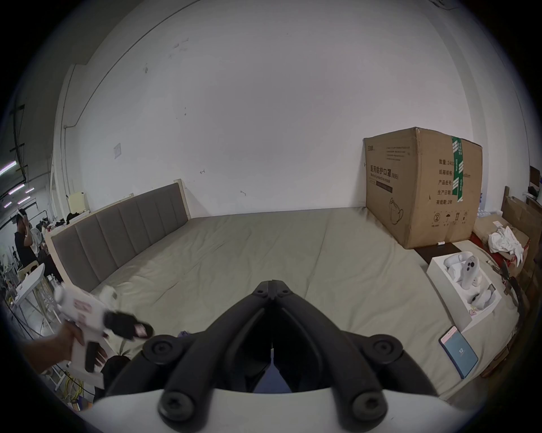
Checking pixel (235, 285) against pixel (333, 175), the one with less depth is pixel (235, 285).
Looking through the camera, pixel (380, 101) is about 76 centimeters away.
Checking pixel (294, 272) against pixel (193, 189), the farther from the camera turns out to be pixel (193, 189).
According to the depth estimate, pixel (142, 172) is 133 centimeters from the camera.
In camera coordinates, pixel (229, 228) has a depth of 101 centimeters.
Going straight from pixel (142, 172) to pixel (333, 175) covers 188 centimeters.
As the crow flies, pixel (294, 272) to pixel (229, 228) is 60 centimeters.
